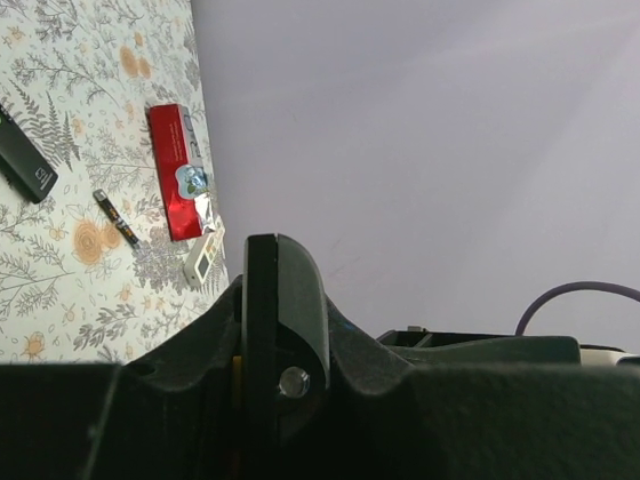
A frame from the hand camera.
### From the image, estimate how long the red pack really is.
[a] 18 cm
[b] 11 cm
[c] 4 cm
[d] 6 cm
a

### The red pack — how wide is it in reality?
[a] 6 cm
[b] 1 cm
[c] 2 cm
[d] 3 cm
a

